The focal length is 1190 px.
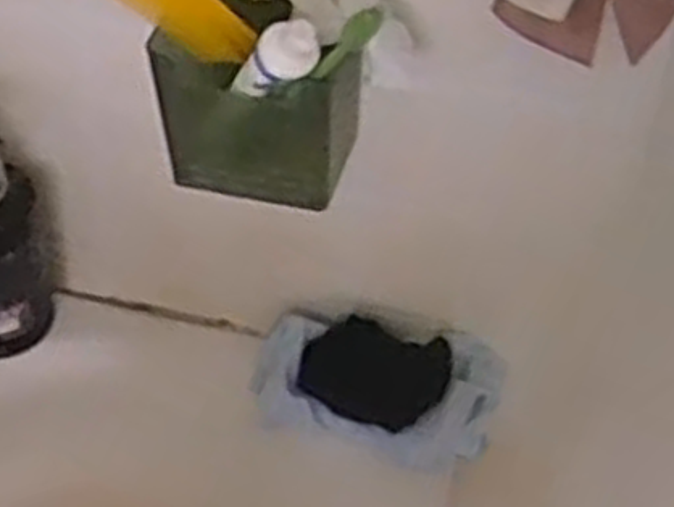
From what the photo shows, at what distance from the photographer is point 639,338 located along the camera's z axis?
974 millimetres

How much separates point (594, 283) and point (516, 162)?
14.1cm

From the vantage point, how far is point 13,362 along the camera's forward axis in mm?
907

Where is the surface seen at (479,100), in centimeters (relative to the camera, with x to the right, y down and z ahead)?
(9.9, -10.5, 81.5)

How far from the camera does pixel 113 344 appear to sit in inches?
35.75

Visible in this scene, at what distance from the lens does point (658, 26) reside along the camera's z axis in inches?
24.31

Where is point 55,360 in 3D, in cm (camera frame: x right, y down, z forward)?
(-20.9, 7.9, 91.0)

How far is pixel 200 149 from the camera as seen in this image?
70.3cm

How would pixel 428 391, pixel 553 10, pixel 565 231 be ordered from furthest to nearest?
pixel 565 231 > pixel 428 391 > pixel 553 10

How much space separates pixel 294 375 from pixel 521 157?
224 millimetres

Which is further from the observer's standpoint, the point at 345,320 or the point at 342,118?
the point at 345,320

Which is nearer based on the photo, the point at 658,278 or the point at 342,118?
the point at 342,118

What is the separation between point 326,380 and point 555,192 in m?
0.222

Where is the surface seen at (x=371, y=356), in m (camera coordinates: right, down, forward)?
(0.024, 0.070, 0.826)

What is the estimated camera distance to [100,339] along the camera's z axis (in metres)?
0.912

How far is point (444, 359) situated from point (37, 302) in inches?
11.32

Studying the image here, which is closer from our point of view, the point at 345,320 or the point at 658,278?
the point at 345,320

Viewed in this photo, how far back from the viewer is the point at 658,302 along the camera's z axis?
94.5 centimetres

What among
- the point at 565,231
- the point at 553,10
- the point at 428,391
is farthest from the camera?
the point at 565,231

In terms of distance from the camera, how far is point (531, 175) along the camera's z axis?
0.866 meters

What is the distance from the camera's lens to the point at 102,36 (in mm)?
793

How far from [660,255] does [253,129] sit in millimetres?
384

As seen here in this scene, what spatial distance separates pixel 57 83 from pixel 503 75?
0.999 feet
